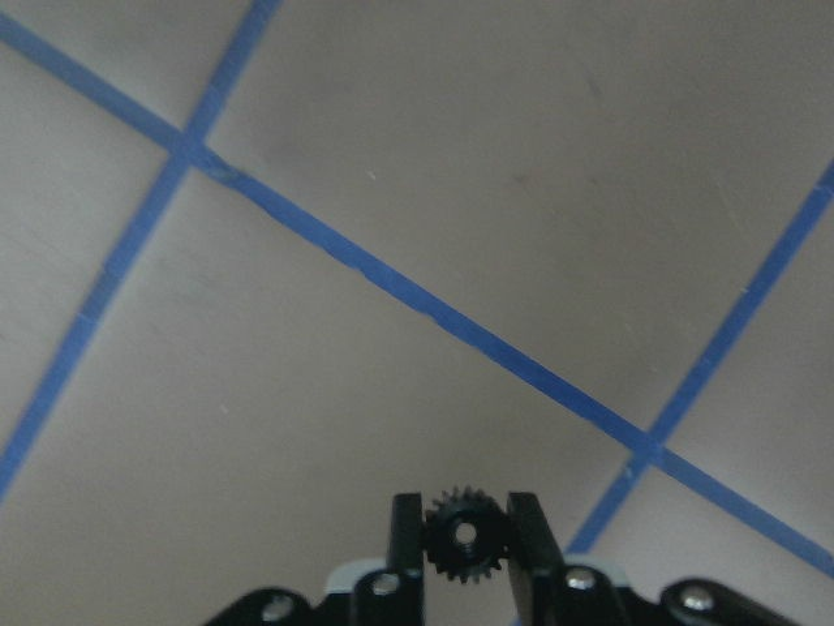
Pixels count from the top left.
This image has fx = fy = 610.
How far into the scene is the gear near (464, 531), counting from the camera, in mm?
It's roughly 143 millimetres from the lens.
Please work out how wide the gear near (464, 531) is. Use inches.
I'd put it at 0.7 inches.
